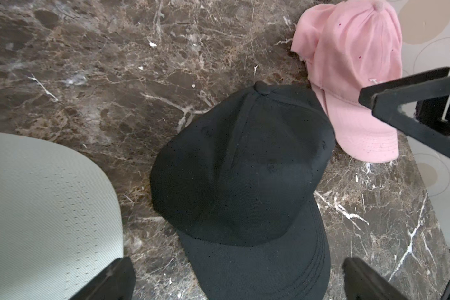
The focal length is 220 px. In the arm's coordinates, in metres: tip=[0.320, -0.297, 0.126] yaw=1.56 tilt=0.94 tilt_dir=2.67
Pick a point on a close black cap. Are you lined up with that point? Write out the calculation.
Close black cap: at (238, 170)
Going straight down, the gripper lands at: (167, 248)
Offset right in the image ≈ 0.025 m
Offset up in the image ≈ 0.052 m
Image right, in the arm's axes = (cos(yaw), sin(yaw)) = (cos(1.56), sin(1.56)) = (0.011, 1.000)
Image up, in the arm's axes = (-sin(yaw), cos(yaw)) = (-1.000, 0.011)
Move = offset right × image right + offset up × image up = 0.025 × (0.011, 1.000) + 0.052 × (-1.000, 0.011) = (-0.052, 0.026) m
Target = tip + move = (0.320, -0.297) + (-0.052, 0.026) = (0.268, -0.271) m
Length of the move = √((-0.052)² + 0.026²) = 0.058 m
Lined up (within 0.02 m)? 0.058 ≥ 0.02, so no
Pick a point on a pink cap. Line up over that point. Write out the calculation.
Pink cap: at (347, 37)
Going straight down, the gripper lands at: (167, 248)
Offset right in the image ≈ 0.207 m
Offset up in the image ≈ 0.253 m
Image right, in the arm's axes = (cos(yaw), sin(yaw)) = (cos(1.56), sin(1.56)) = (0.011, 1.000)
Image up, in the arm's axes = (-sin(yaw), cos(yaw)) = (-1.000, 0.011)
Move = offset right × image right + offset up × image up = 0.207 × (0.011, 1.000) + 0.253 × (-1.000, 0.011) = (-0.251, 0.210) m
Target = tip + move = (0.320, -0.297) + (-0.251, 0.210) = (0.069, -0.087) m
Length of the move = √((-0.251)² + 0.210²) = 0.327 m
Lined up before moving (within 0.02 m)? 0.327 ≥ 0.02, so no
